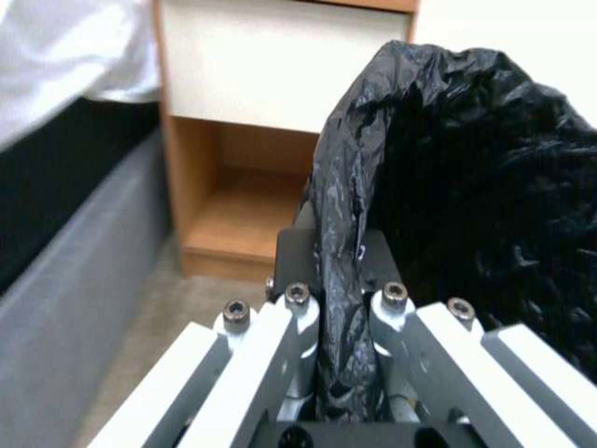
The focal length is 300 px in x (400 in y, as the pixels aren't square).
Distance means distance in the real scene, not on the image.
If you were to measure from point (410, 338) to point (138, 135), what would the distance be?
26.73 inches

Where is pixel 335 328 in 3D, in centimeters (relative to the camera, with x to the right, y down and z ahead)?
(1.2, 2.4, 9.2)

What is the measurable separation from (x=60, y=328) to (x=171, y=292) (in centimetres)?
25.8

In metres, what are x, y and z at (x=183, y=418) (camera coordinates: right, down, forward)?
(-0.026, 0.035, 0.071)

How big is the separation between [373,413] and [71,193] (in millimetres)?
508

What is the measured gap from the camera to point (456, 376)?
68mm

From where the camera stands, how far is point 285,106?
49.2cm

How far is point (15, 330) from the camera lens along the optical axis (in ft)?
1.073

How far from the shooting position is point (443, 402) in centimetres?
7.4

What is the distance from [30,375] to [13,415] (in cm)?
3.0

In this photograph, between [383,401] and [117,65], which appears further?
[117,65]

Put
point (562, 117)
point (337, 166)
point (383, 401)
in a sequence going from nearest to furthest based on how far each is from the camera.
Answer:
point (383, 401), point (337, 166), point (562, 117)

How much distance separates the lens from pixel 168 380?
7.2cm

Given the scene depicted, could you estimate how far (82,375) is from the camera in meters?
0.427

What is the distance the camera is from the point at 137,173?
57.7cm

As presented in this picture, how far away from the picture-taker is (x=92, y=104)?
473 millimetres

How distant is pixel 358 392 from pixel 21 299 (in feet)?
1.406

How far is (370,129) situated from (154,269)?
650mm

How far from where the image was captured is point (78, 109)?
0.442 metres

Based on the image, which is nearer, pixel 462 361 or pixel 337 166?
pixel 462 361

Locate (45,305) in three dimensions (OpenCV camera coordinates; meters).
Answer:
(-0.295, 0.075, 0.355)

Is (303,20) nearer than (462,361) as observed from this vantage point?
No

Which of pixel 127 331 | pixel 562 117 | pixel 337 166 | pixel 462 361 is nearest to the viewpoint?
pixel 462 361
